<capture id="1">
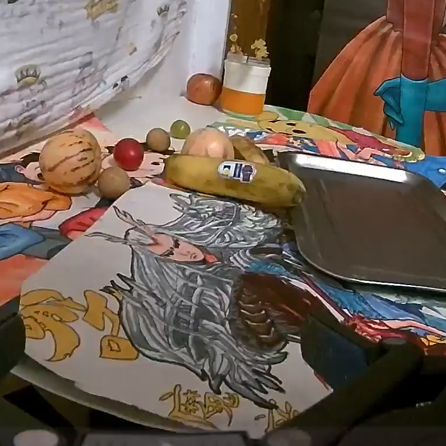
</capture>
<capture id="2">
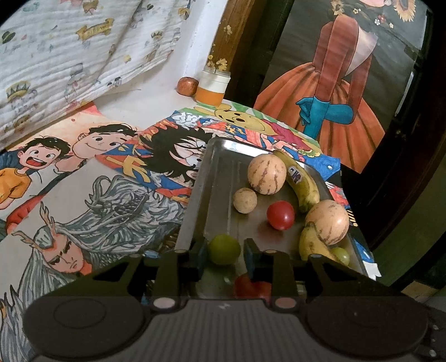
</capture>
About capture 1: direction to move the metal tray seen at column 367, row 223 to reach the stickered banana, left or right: left
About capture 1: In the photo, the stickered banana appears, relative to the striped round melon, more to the right.
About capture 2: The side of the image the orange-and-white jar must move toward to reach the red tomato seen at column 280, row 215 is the right.
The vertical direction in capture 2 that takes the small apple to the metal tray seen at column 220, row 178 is down.
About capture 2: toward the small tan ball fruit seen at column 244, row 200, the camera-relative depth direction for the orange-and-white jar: closer
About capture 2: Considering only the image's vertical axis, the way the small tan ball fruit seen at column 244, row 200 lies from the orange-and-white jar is down.
